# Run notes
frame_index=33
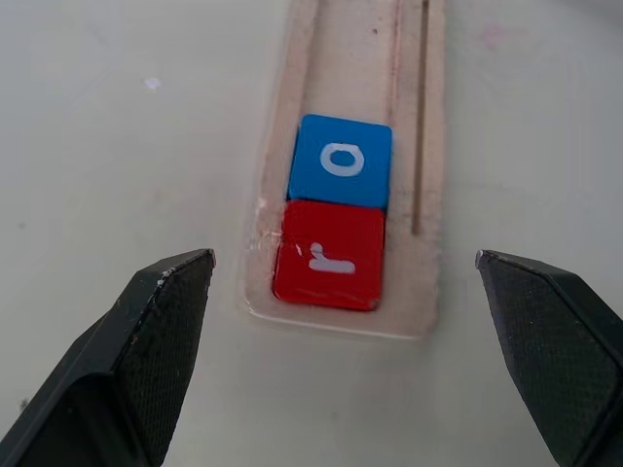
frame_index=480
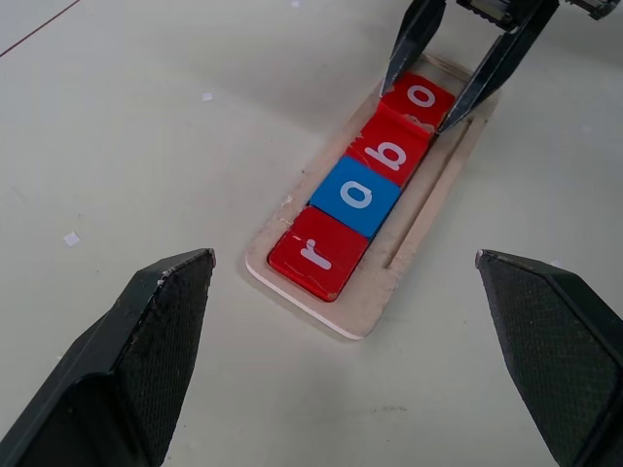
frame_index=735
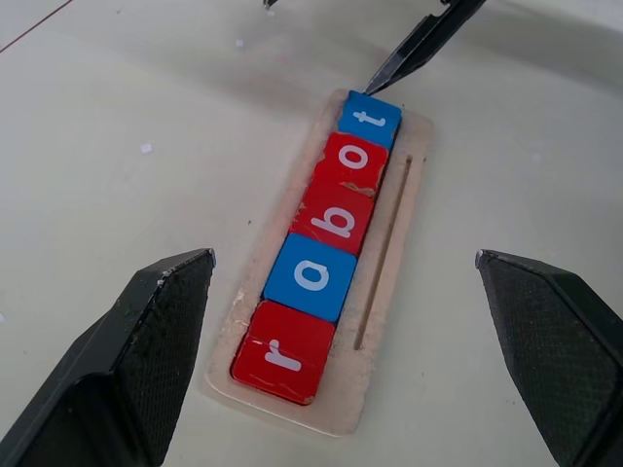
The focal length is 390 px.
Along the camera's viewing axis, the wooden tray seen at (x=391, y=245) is 175 millimetres out.
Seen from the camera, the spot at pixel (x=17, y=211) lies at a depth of 160 millimetres.
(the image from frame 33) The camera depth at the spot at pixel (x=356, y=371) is 108 millimetres.
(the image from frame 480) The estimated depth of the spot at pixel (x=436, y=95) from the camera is 196 millimetres.
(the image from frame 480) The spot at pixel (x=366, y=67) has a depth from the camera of 216 millimetres.
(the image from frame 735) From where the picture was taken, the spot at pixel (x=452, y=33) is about 192 millimetres away.
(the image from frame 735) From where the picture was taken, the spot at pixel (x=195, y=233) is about 168 millimetres away.
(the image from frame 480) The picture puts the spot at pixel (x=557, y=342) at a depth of 71 millimetres.
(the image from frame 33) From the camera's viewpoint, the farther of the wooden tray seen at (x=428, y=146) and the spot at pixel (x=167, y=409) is the wooden tray seen at (x=428, y=146).
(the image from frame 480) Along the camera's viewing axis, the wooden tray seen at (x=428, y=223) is 174 millimetres out.
